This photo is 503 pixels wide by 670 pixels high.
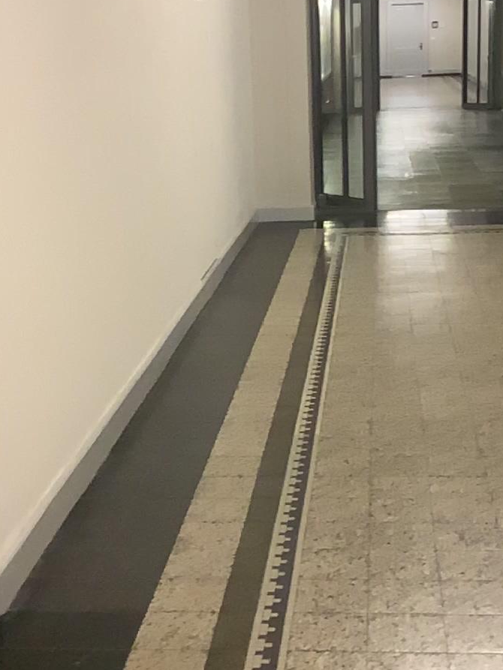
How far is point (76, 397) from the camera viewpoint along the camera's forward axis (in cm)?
432

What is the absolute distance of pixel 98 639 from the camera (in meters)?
3.12

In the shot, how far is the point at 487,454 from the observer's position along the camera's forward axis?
4.32 metres

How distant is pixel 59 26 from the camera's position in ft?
13.5

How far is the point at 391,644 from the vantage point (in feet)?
9.95

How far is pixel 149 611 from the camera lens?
326 cm

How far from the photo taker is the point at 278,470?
4246 millimetres

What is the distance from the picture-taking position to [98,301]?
182 inches
